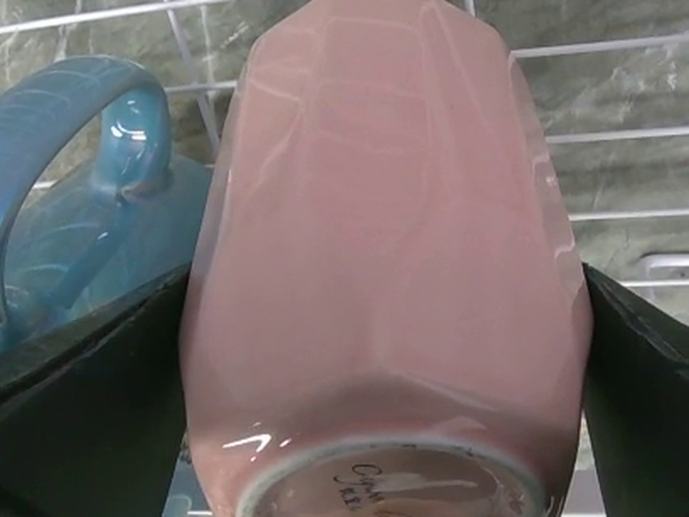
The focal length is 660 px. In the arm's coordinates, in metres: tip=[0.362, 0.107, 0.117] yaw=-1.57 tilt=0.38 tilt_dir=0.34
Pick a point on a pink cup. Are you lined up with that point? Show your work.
Pink cup: at (388, 327)
Going straight down, the gripper lands at: (386, 280)
Gap right in the picture ≈ 0.008 m
Gap up in the picture ≈ 0.023 m (as if seen from straight overhead; perspective puts the point's pixel below the landing spot)
Picture right, in the arm's axes = (cos(yaw), sin(yaw)) = (cos(-1.57), sin(-1.57)) = (0.001, -1.000)
Picture up, in the arm's axes = (-sin(yaw), cos(yaw)) = (1.000, 0.001)
Move = gap right × picture right + gap up × picture up = 0.008 × (0.001, -1.000) + 0.023 × (1.000, 0.001) = (0.023, -0.008) m
Target = tip + move = (0.362, 0.107) + (0.023, -0.008) = (0.385, 0.099) m
Length of the move = √(0.023² + (-0.008)²) = 0.024 m
Lined up (within 0.02 m)? 0.024 ≥ 0.02, so no
